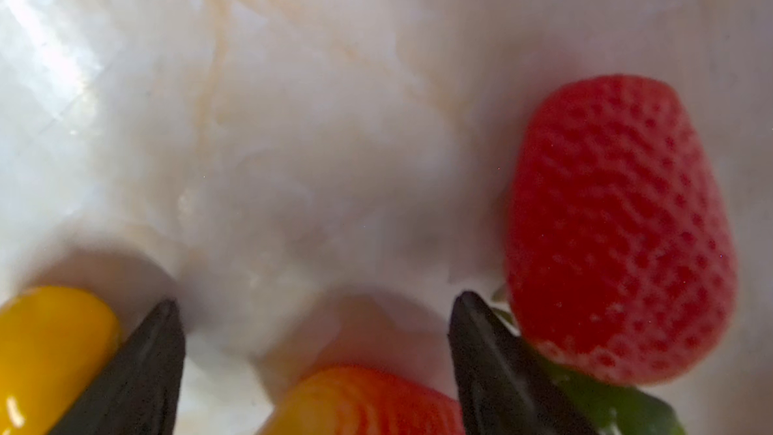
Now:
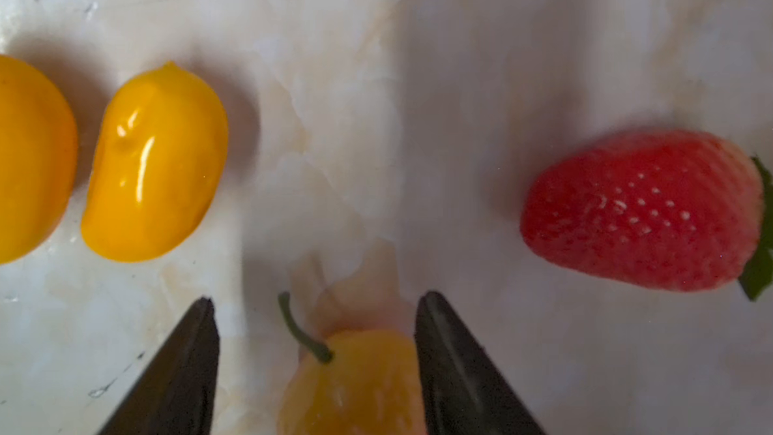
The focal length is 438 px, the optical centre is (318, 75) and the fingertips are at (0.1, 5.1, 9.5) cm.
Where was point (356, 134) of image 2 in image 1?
[253, 223]
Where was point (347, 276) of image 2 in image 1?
[304, 346]
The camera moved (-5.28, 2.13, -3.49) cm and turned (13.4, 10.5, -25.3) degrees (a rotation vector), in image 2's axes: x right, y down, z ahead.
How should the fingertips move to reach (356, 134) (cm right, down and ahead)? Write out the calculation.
Same point in image 1: (253, 223)
Lens distortion: small
With the camera's turn undone = (253, 223) rotated by (-13.4, -10.5, 25.3) degrees = (64, 289)
Disparity in x = 64 − 356 = -292 px
Pixels from centre = 64 − 318 = -254 px
Depth = (focal length × move right − pixels from centre × move ahead) / disparity = (438 × (-5.28) − (-254) × (-3.49)) / (-292) = (-2312.64 − 886.46) / (-292) = -3199.1 / (-292) = 11.0 cm
Right of the camera = (x − centre x) × depth / focal length = (356 − 318) × 11.0 / 438 = 1.0 cm
Down from the camera = (y − centre y) × depth / focal length = (134 − 75) × 11.0 / 438 = 1.5 cm
From the fingertips = (right, down, depth) − fingertips = (1.0, 1.5, 11.0) − (0.1, 5.1, 9.5) = (0.9, -3.6, 1.5) cm
Between the fingers? no
